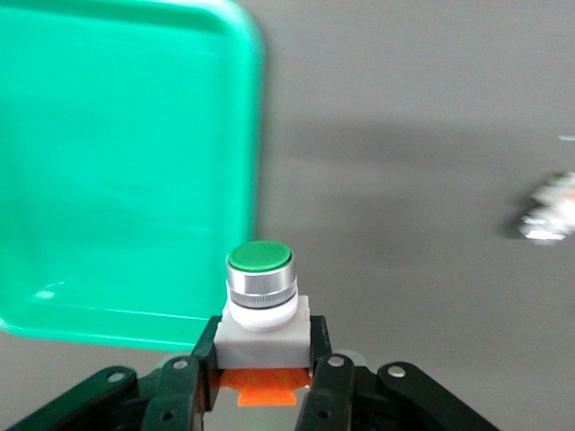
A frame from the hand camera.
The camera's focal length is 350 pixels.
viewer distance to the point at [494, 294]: 363 mm.
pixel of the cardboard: Not in frame.
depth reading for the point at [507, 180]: 309 mm.
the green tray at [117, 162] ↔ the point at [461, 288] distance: 358 mm.
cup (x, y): No cup in view.
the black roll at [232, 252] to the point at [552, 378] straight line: Black roll not found.
